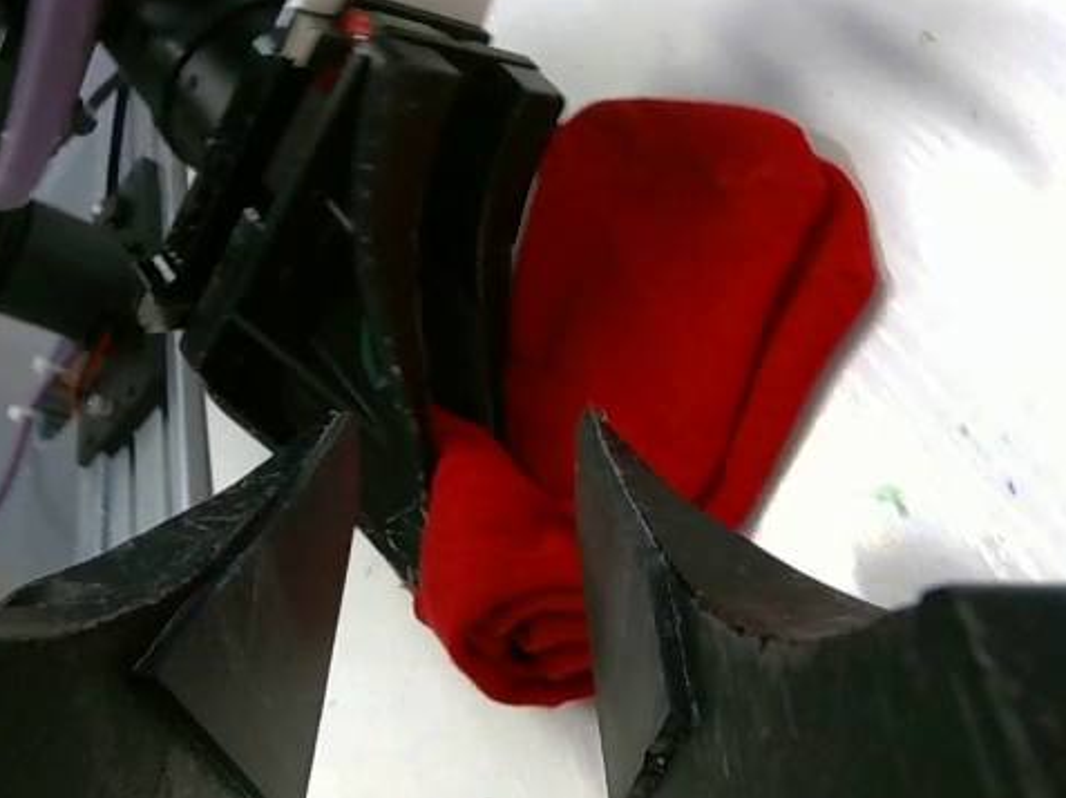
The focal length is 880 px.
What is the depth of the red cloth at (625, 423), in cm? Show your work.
Physical size ≈ 14.2 cm
Edges: (508, 701), (757, 112)
Size in the image = √((757 − 508)² + (701 − 112)²) = 639 px
Distance = focal length × physical size / size in the image = 880 × 14.2 / 639 = 19.6 cm
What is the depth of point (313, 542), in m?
0.116
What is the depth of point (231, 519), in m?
0.097
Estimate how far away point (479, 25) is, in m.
0.221
